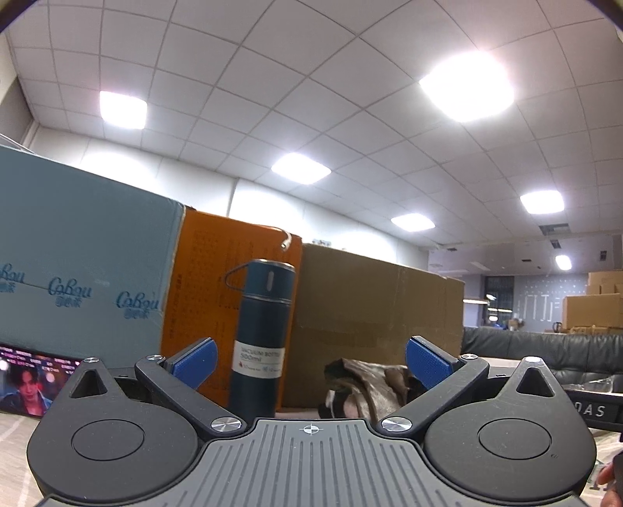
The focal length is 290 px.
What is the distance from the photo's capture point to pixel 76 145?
2.675 metres

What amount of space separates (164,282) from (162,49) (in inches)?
94.35

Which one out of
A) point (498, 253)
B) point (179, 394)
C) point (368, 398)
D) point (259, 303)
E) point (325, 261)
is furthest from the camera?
point (498, 253)

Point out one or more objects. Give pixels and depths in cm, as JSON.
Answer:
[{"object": "orange box", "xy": [202, 296], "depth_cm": 37.4}, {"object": "brown cardboard carton", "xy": [373, 308], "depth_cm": 50.6}, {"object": "dark blue vacuum bottle", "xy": [263, 339], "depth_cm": 33.6}]

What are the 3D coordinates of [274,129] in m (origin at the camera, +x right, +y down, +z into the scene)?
(-0.389, -1.416, 2.693)

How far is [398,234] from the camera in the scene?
16.787 ft

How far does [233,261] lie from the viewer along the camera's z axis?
0.390m

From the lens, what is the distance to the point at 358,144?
2.724 meters

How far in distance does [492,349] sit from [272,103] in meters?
2.546

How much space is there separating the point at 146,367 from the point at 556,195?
11.937 feet

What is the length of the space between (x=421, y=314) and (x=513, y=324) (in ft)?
18.605

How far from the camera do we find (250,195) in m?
3.966

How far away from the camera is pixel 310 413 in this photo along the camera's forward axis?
1.348 ft

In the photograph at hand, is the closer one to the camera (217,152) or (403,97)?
(403,97)

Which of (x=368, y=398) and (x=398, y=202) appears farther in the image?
(x=398, y=202)

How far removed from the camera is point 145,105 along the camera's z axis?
2290 mm

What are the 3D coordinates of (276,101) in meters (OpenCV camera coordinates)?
(-0.318, -1.475, 2.249)

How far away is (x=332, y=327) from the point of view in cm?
47.5
